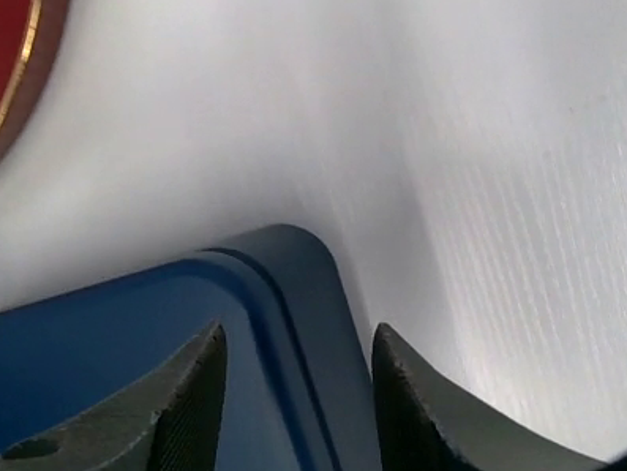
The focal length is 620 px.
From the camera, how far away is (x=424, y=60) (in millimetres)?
207

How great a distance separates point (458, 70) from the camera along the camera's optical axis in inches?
8.02

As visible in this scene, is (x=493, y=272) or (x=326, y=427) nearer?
(x=326, y=427)

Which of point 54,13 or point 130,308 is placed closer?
point 130,308

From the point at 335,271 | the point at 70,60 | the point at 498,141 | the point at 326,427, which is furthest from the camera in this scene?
the point at 70,60

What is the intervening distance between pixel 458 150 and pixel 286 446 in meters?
0.110

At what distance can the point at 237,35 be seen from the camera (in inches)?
8.93

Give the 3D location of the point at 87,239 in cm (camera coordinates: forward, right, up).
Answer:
(26.3, -9.6, -0.2)

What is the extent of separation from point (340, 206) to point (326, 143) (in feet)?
0.075

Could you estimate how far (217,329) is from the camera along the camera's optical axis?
146 millimetres

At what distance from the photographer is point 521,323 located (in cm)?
20.9

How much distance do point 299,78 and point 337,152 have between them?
0.030 metres

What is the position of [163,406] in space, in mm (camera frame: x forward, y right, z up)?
(94, -23, -26)

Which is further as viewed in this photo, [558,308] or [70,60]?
[70,60]

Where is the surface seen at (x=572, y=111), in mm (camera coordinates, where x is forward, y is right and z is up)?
(195, 81, 39)

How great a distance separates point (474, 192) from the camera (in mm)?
208

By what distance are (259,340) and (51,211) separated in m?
0.144

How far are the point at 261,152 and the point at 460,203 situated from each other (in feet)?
0.244

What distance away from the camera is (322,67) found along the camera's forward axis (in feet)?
0.717

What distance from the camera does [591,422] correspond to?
0.206 metres

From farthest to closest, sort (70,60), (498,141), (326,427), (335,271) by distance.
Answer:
(70,60) > (335,271) > (498,141) > (326,427)

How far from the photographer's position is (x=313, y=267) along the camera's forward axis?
207 millimetres
